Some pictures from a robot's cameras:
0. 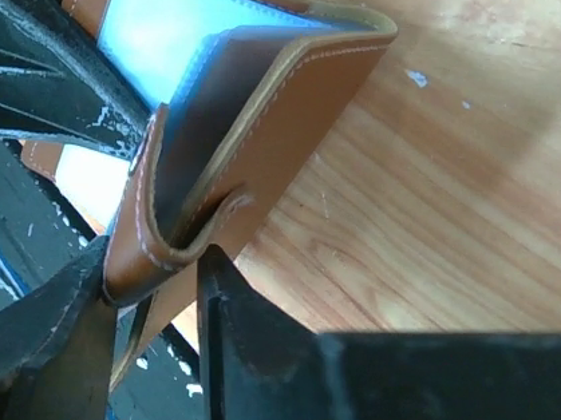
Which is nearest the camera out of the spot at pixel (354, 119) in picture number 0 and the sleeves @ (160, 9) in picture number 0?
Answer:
The sleeves @ (160, 9) in picture number 0
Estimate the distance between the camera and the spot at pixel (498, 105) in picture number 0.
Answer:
~16.0 centimetres
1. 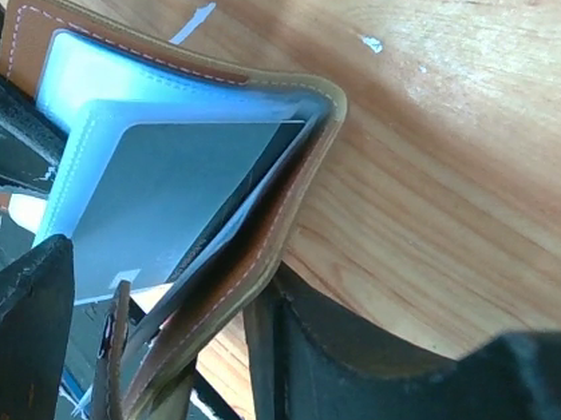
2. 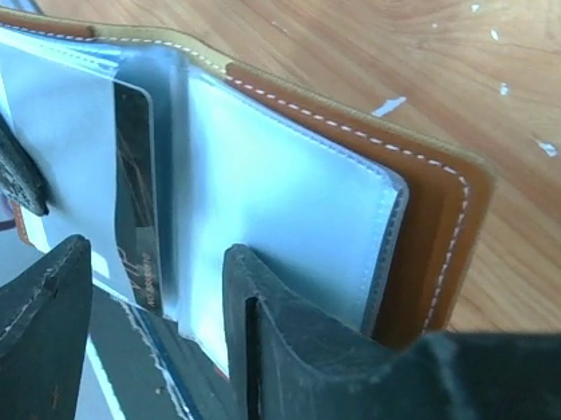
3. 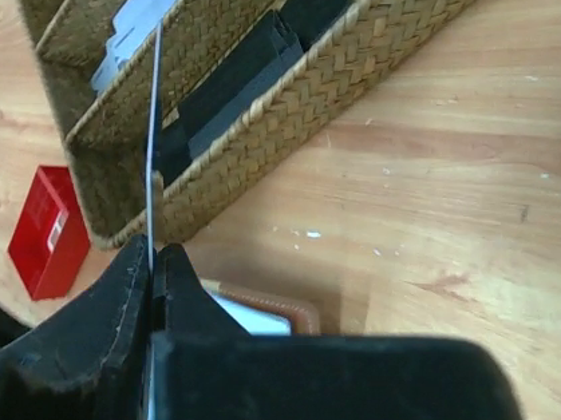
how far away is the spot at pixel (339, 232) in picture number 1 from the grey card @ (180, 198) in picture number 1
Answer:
~5.8 centimetres
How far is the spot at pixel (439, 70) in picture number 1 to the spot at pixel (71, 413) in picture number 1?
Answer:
~23.6 centimetres
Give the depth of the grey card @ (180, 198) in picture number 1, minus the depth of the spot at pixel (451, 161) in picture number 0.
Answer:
-3.1 centimetres
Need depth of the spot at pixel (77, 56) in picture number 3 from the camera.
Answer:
~41.5 centimetres
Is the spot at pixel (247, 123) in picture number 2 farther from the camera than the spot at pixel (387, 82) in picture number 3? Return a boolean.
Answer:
False
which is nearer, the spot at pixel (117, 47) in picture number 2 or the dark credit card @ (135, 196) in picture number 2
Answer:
The spot at pixel (117, 47) in picture number 2
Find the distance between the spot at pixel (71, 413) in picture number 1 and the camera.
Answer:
~27.8 centimetres
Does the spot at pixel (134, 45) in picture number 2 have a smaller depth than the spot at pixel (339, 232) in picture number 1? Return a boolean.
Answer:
True
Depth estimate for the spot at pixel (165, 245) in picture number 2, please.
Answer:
~15.8 centimetres
